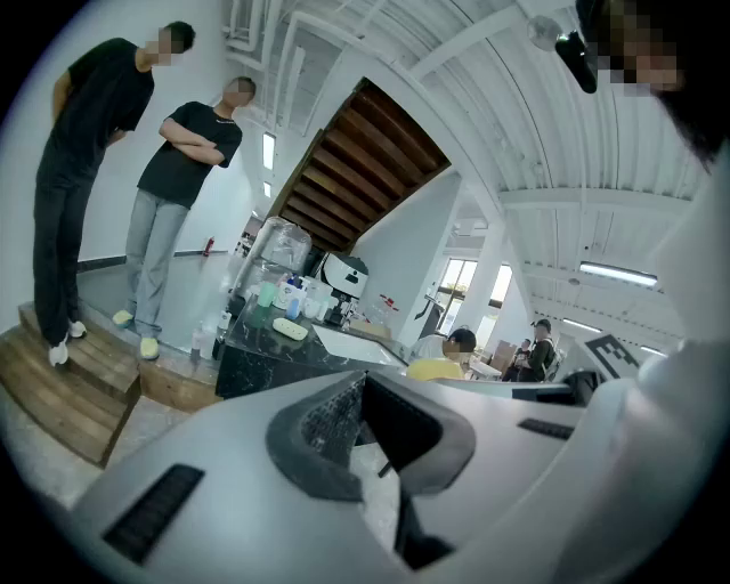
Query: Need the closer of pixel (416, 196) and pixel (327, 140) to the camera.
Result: I'd say pixel (327, 140).
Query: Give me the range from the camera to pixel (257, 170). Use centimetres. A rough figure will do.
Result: Maybe 292 centimeters.
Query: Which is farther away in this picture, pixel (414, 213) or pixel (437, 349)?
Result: I think pixel (414, 213).
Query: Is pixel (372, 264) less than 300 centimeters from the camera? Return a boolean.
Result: True
